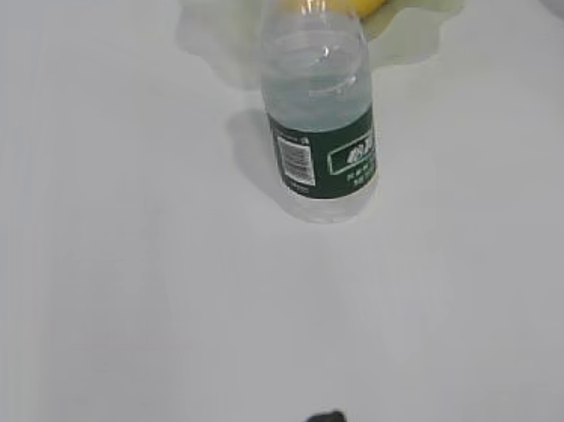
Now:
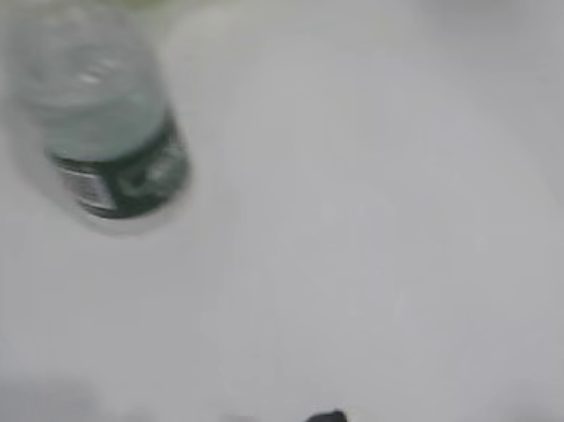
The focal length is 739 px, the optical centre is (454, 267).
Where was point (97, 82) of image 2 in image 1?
[327, 59]
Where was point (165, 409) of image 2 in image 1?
[329, 351]
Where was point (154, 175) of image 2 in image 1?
[354, 161]
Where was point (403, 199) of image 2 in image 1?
[551, 214]
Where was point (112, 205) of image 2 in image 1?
[315, 181]
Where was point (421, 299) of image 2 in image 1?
[561, 293]
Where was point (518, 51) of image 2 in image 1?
out of view
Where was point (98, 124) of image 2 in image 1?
[321, 96]
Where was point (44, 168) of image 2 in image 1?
[259, 165]
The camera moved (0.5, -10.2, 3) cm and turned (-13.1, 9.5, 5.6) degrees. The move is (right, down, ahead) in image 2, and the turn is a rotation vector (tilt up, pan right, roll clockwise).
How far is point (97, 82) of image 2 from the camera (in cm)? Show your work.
Same point in image 1: (327, 59)
Lens distortion: small
With the camera's turn undone = (327, 59) rotated by (13.1, -9.5, -5.6) degrees = (144, -133)
Parallax in y = -133 - 82 = -215 px
Pixels from centre = -133 - 267 = -400 px
Depth = (focal length × move down - pixels from centre × move ahead) / parallax = (739 × (-10.2) - (-400) × 3) / (-215) = (-7537.8 - (-1200)) / (-215) = -6337.8 / (-215) = 29.5 cm
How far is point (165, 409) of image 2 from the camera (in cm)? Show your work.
Same point in image 1: (329, 351)
Lens distortion: small
With the camera's turn undone = (329, 351) rotated by (13.1, -9.5, -5.6) degrees = (199, 200)
Parallax in y = 200 - 409 = -209 px
Pixels from centre = 200 - 267 = -67 px
Depth = (focal length × move down - pixels from centre × move ahead) / parallax = (739 × (-10.2) - (-67) × 3) / (-209) = (-7537.8 - (-201)) / (-209) = -7336.8 / (-209) = 35.1 cm
